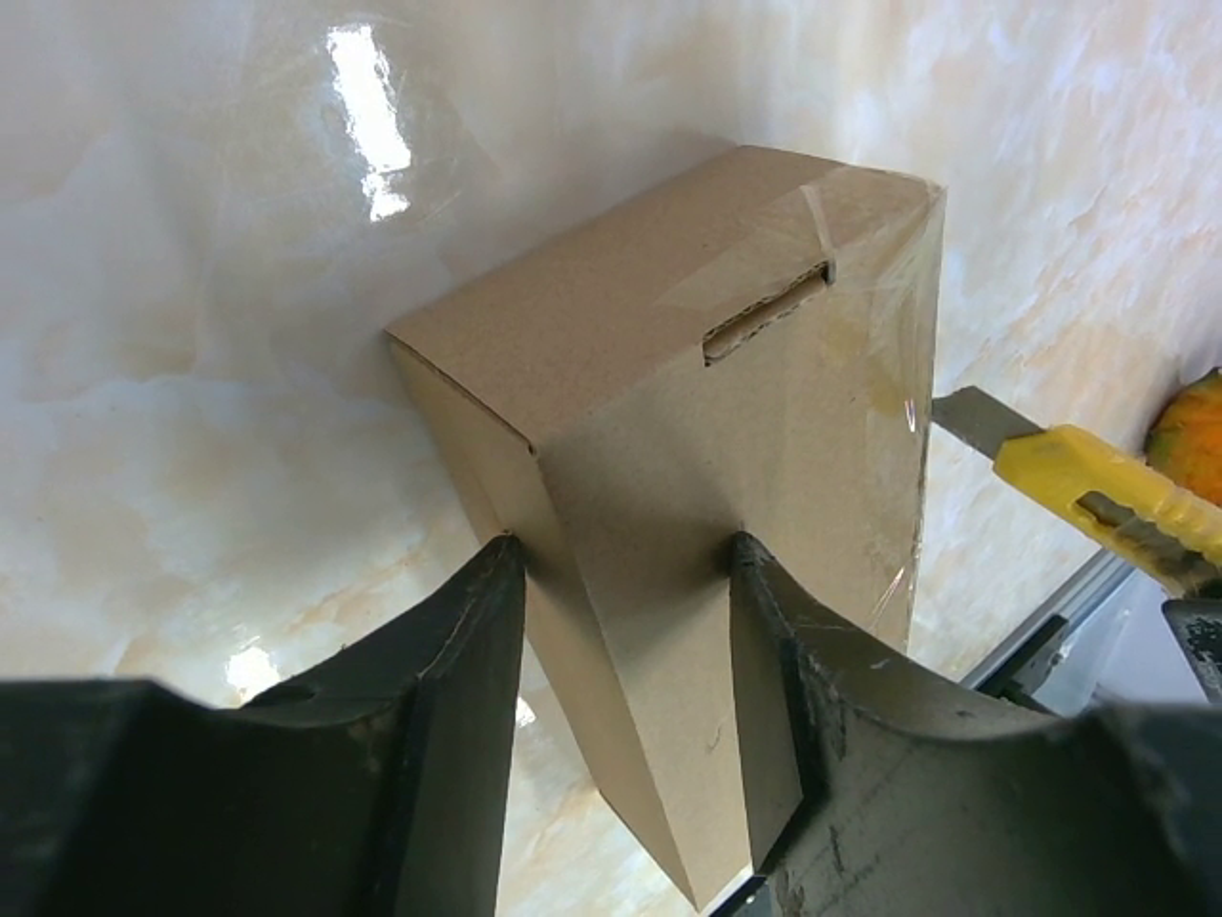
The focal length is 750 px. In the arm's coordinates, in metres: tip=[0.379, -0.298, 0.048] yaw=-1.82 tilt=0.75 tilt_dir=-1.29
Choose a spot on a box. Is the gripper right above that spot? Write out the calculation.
Box: at (701, 367)
Going straight down, the gripper lands at: (625, 555)
Gap right in the image ≈ 0.000 m
Gap up in the image ≈ 0.046 m
Image right, in the arm's axes = (cos(yaw), sin(yaw)) = (cos(-1.82), sin(-1.82)) = (-0.247, -0.969)
Image up, in the arm's axes = (-sin(yaw), cos(yaw)) = (0.969, -0.247)
Move = gap right * image right + gap up * image up = 0.000 * (-0.247, -0.969) + 0.046 * (0.969, -0.247) = (0.045, -0.011) m
Target = tip + move = (0.379, -0.298) + (0.045, -0.011) = (0.424, -0.309) m
Distance to move = sqrt(0.045^2 + (-0.011)^2) = 0.046 m
Lined up (within 0.02 m)? 0.046 >= 0.02, so no
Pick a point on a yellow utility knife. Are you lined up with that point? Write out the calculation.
Yellow utility knife: at (1117, 501)
Going straight down, the gripper lands at: (625, 555)
Gap right in the image ≈ 0.079 m
Gap up in the image ≈ 0.009 m
Image right, in the arm's axes = (cos(yaw), sin(yaw)) = (cos(-1.82), sin(-1.82)) = (-0.247, -0.969)
Image up, in the arm's axes = (-sin(yaw), cos(yaw)) = (0.969, -0.247)
Move = gap right * image right + gap up * image up = 0.079 * (-0.247, -0.969) + 0.009 * (0.969, -0.247) = (-0.011, -0.079) m
Target = tip + move = (0.379, -0.298) + (-0.011, -0.079) = (0.368, -0.377) m
Distance to move = sqrt((-0.011)^2 + (-0.079)^2) = 0.080 m
Lined up (within 0.02 m)? 0.080 >= 0.02, so no
